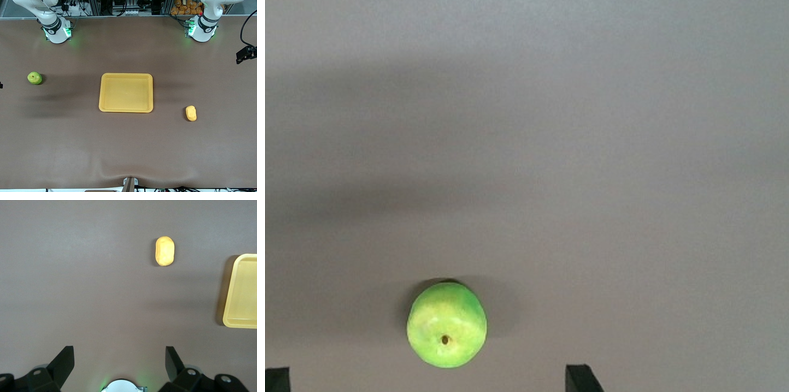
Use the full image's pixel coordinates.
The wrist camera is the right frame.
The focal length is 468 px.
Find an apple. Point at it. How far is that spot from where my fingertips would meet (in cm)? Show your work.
Where the fingertips would meet: pixel (428, 374), depth ≈ 16.4 cm
Apple: pixel (447, 324), depth ≈ 45.0 cm
Ahead = object depth − fingertip depth = 45.0 − 16.4 = 28.6 cm
Right of the fingertips ≈ -0.1 cm
Down from the fingertips ≈ 5.5 cm
Total distance = √(ahead² + right² + down²) = √(28.6² + (-0.1)² + 5.5²) = 29.1 cm
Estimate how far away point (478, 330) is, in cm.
45.6
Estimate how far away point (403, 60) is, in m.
0.417
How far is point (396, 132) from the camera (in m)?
0.442
